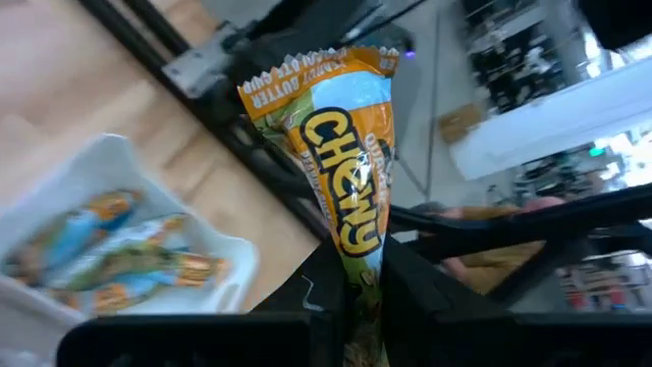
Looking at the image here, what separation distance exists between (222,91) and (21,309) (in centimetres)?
30.9

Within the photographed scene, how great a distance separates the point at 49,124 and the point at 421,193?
301.3 centimetres

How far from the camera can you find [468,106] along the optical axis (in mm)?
3786

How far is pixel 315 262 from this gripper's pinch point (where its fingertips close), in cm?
3.3

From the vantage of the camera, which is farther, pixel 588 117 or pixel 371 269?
pixel 588 117

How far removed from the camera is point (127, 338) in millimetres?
35

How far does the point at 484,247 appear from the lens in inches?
18.74

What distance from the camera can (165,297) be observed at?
13.61 inches

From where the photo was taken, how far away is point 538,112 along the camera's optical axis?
350.0cm

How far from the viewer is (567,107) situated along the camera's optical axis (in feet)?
11.00

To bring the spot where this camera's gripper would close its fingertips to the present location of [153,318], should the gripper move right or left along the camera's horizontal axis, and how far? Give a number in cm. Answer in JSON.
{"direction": "left", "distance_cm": 2.9}

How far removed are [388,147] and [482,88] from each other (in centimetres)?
513.6

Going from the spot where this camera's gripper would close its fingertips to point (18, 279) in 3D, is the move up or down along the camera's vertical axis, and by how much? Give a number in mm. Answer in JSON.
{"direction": "down", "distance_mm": 52}

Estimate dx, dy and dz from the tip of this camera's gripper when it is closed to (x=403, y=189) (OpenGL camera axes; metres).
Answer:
(0.637, -0.001, -2.734)

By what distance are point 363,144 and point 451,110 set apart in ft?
15.73

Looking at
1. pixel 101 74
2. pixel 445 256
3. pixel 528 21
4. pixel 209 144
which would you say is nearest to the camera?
pixel 101 74

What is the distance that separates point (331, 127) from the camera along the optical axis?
0.07 m

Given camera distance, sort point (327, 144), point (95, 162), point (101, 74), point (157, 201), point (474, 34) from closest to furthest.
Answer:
point (327, 144), point (95, 162), point (157, 201), point (101, 74), point (474, 34)

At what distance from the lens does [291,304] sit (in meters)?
0.06

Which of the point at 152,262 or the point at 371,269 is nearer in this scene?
the point at 371,269

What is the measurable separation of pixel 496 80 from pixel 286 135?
5.04m

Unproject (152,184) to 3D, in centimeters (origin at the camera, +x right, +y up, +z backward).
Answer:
(-17.9, 0.3, -33.2)

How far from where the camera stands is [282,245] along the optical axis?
1.672 ft

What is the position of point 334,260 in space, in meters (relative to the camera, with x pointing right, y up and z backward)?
(0.001, -0.018, -0.081)

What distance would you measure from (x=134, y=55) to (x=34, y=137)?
0.527ft

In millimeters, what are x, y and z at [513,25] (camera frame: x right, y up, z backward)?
(2437, 2114, -4297)
